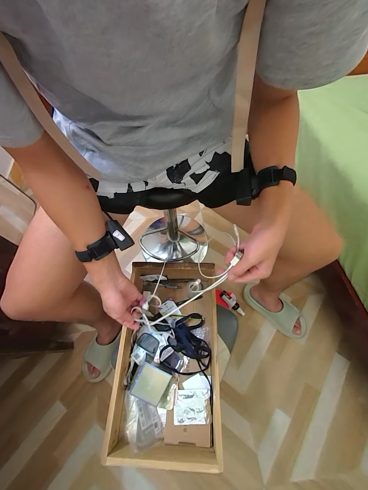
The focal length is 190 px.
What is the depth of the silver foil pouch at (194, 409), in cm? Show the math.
Edges: (173, 408), (210, 408)
Physical span ≈ 9.5 cm
Span in the image = 210 - 173 = 37 px
Distance from the camera = focal length × physical span / span in the image = 190 × 9.5 / 37 = 48.8 cm
